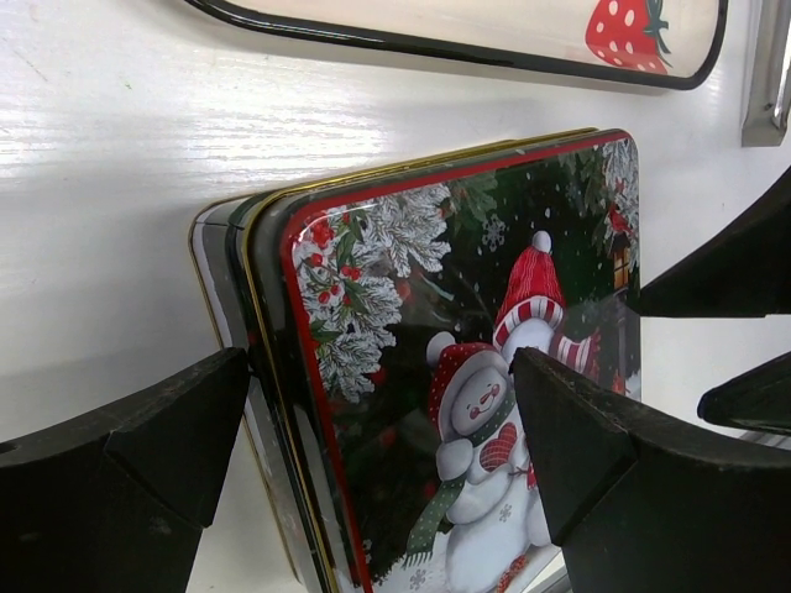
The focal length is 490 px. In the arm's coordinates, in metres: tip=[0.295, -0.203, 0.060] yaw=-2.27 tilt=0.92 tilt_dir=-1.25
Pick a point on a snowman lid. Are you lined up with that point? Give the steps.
Snowman lid: pixel (457, 361)
Going straight down, the gripper lands at: (380, 355)
Offset right in the image ≈ 0.018 m
Offset up in the image ≈ -0.002 m
Image right, in the arm's axes = (cos(yaw), sin(yaw)) = (cos(-2.27), sin(-2.27)) = (-0.644, -0.765)
Image up, in the arm's axes = (-sin(yaw), cos(yaw)) = (0.765, -0.644)
Move = offset right × image right + offset up × image up = 0.018 × (-0.644, -0.765) + (-0.002) × (0.765, -0.644) = (-0.013, -0.012) m
Goal = tip + move = (0.295, -0.203) + (-0.013, -0.012) = (0.282, -0.215) m
Distance to move = √((-0.013)² + (-0.012)²) = 0.018 m
Lined up (within 0.02 m)? 0.018 < 0.02, so yes
